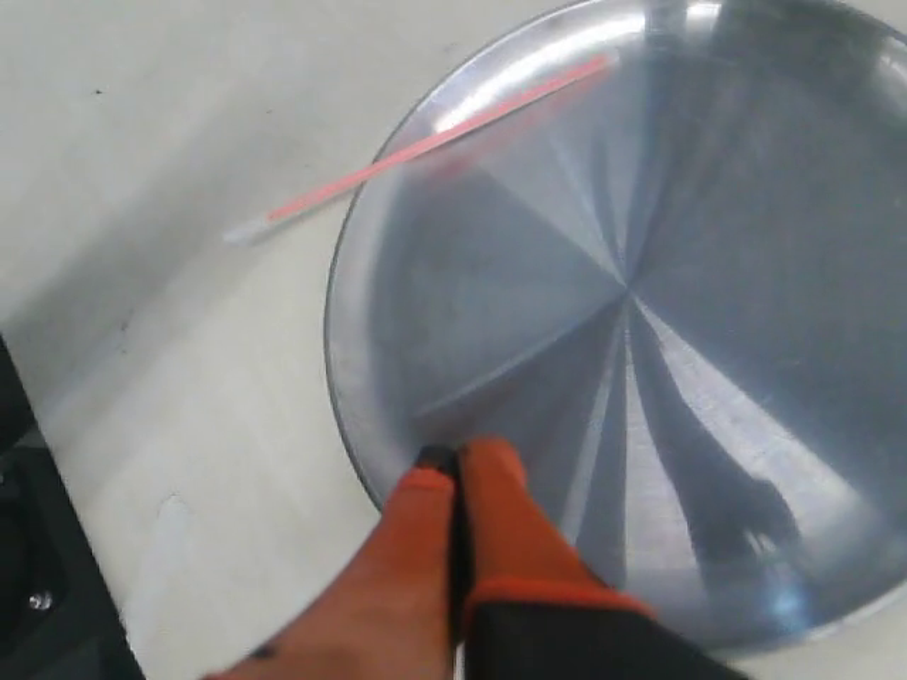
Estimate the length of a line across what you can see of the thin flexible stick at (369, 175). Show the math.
Actual size: about 20.8 cm
Endpoints: (228, 242), (608, 63)
Size in pixels = sqrt((608 - 228)^2 + (242 - 63)^2) = 420 px
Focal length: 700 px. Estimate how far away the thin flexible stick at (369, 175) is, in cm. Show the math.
Distance = focal length * actual size / size in pixels = 700 * 20.8 / 420 = 34.7 cm
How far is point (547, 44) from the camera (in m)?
0.316
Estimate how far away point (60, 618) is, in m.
0.321
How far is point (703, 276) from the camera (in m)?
0.267
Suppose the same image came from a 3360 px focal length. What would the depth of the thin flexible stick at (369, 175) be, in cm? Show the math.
Distance = focal length * actual size / size in pixels = 3360 * 20.8 / 420 = 166.4 cm
